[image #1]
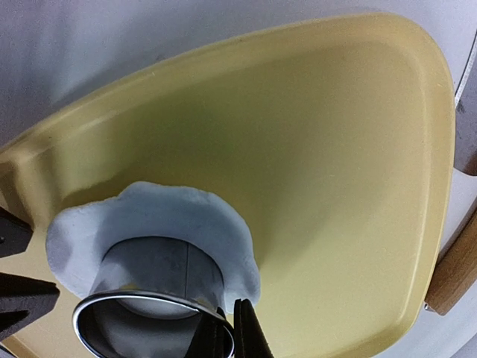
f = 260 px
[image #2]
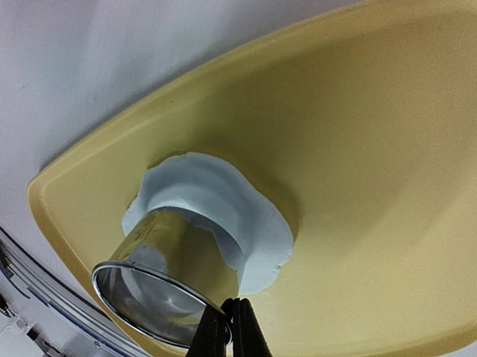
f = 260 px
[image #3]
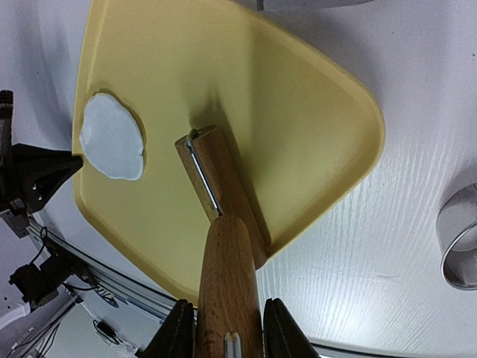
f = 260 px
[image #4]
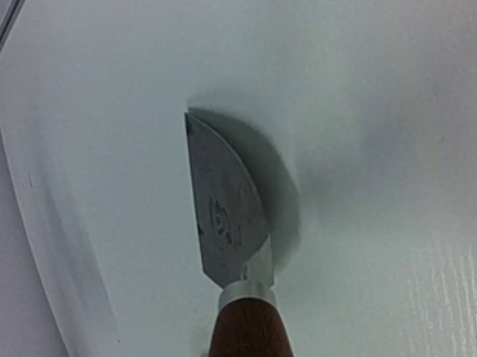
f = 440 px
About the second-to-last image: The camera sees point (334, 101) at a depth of five inches.
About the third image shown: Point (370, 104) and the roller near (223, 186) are four inches apart.
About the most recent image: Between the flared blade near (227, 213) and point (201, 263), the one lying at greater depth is point (201, 263).
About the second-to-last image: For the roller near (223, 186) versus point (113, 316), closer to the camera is the roller near (223, 186).
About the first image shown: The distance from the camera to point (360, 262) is five inches.
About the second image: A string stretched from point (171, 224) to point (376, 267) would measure four inches.
